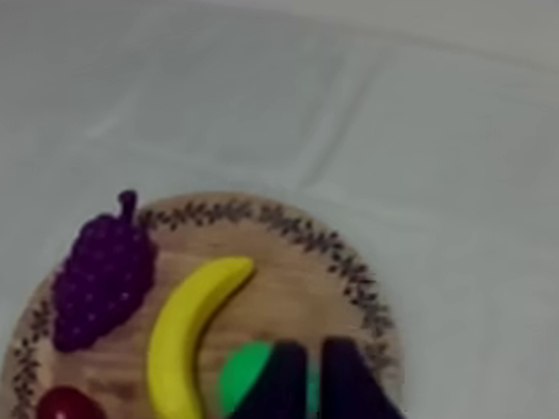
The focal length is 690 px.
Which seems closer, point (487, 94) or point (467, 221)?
point (467, 221)

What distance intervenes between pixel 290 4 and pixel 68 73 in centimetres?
24.6

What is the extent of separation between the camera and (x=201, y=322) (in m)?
0.488

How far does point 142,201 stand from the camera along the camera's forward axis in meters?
0.587

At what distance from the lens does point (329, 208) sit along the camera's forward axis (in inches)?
21.53

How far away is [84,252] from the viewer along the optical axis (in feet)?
1.630

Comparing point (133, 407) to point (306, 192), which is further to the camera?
point (306, 192)

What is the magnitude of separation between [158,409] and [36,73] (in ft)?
1.428

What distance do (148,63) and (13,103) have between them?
0.512ft

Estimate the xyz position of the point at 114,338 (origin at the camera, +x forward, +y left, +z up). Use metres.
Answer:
(0.516, 0.128, -0.098)

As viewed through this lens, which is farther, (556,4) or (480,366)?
(556,4)

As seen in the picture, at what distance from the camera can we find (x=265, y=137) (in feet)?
1.972

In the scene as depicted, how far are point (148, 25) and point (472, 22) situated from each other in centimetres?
34.7

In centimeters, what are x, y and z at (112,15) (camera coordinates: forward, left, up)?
(75.5, 19.3, 22.3)

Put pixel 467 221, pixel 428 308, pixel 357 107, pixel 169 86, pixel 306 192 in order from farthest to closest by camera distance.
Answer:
pixel 169 86
pixel 357 107
pixel 306 192
pixel 467 221
pixel 428 308

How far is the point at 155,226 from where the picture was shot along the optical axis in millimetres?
559

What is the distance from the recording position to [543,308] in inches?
18.27

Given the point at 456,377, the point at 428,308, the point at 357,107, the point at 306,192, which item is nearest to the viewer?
the point at 456,377

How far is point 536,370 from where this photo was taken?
440 mm

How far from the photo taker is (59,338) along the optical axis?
0.498 metres

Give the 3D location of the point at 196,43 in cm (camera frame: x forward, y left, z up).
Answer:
(69.4, 8.7, 17.0)

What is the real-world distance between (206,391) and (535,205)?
28.7 cm

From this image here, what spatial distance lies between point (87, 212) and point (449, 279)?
1.028ft
